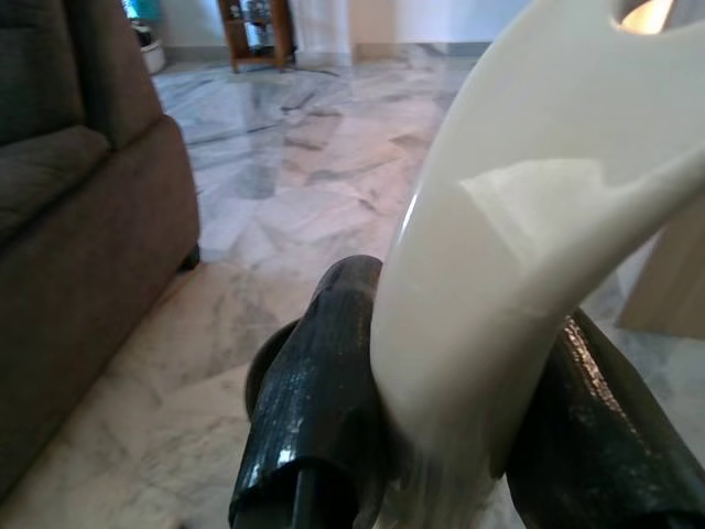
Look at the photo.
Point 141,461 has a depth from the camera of 889 millimeters.
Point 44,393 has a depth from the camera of 817 millimeters.
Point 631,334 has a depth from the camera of 1013 millimeters.
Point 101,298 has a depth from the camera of 907 millimeters.
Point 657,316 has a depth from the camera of 975 millimeters.
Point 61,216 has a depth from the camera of 834 millimeters.
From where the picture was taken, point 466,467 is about 61 millimeters away.
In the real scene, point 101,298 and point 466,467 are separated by 996 millimeters, point to point.
